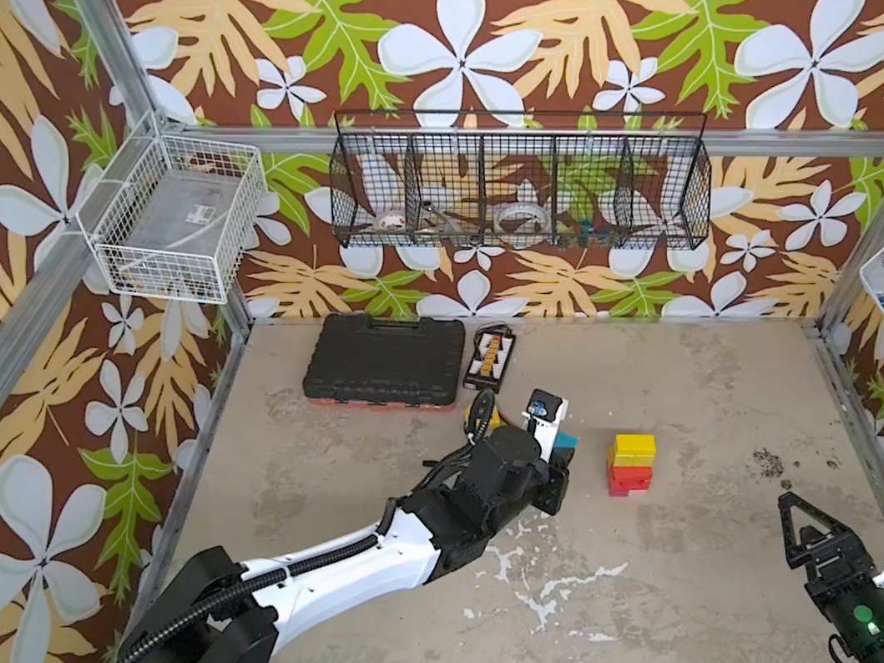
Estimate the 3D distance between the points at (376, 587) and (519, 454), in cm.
18.6
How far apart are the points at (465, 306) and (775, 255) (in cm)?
60.1
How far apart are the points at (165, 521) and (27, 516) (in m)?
0.327
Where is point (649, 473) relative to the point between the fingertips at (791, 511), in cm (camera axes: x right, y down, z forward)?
-8.7, 0.1, 28.6
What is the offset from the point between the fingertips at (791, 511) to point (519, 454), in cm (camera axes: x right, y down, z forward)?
-29.8, -6.7, -4.6
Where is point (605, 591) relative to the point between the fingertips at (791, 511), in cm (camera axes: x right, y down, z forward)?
-16.6, 16.4, 22.4
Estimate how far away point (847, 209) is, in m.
1.064
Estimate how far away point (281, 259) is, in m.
1.146
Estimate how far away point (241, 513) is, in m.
0.967
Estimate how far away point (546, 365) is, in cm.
117.0
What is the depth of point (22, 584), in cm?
69.2
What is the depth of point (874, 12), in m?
0.825
